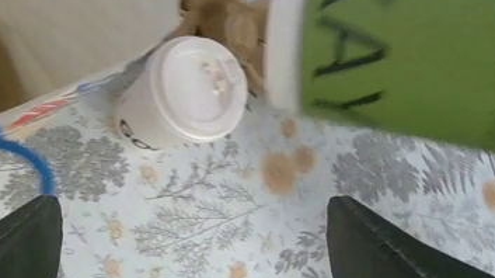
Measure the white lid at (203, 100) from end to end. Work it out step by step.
Real size ~ 8.6 cm
Edge pixels: (183, 36), (216, 137)
Size in pixels = sqrt((216 - 183)**2 + (137 - 36)**2) = 106 px
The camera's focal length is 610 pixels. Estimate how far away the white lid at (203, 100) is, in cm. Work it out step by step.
Depth = focal length * real size / size in pixels = 610 * 8.6 / 106 = 49.5 cm
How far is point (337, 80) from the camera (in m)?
0.240
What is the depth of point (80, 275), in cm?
52.0
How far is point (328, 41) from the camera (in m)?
0.238
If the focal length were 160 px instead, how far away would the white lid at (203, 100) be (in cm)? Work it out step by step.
Depth = focal length * real size / size in pixels = 160 * 8.6 / 106 = 13.0 cm
